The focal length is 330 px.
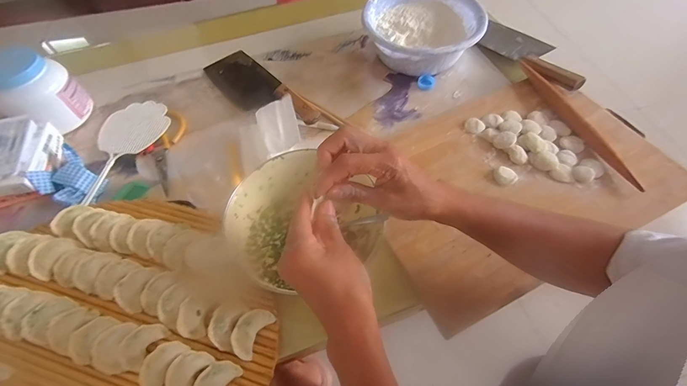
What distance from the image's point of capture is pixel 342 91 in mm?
673

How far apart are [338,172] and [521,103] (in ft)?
1.572

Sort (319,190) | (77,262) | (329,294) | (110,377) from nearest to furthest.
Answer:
(329,294), (319,190), (110,377), (77,262)

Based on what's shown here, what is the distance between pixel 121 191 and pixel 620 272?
0.684m

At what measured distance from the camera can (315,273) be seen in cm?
26.0

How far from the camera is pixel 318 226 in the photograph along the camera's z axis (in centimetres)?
29.7

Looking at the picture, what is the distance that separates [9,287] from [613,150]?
2.848 ft

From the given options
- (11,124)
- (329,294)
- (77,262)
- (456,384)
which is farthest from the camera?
(456,384)

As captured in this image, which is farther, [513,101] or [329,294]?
[513,101]

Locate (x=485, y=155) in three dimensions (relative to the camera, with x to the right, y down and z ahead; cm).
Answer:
(23.4, -6.2, 54.7)

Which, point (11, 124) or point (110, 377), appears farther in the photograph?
point (11, 124)

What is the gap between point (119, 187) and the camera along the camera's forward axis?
0.556 m

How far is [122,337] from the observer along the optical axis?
37.6 cm

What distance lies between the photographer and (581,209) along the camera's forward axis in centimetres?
48.6

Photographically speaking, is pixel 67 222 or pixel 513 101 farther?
pixel 513 101

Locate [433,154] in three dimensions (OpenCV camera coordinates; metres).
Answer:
(0.148, -0.063, 0.545)

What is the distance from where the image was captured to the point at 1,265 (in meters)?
0.432

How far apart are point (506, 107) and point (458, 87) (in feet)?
0.340

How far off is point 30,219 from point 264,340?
17.34 inches

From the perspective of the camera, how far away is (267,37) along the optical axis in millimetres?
781

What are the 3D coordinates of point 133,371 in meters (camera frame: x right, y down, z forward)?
(-0.240, 0.204, 0.378)

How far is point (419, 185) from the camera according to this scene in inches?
12.18

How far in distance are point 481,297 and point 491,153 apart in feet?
0.794
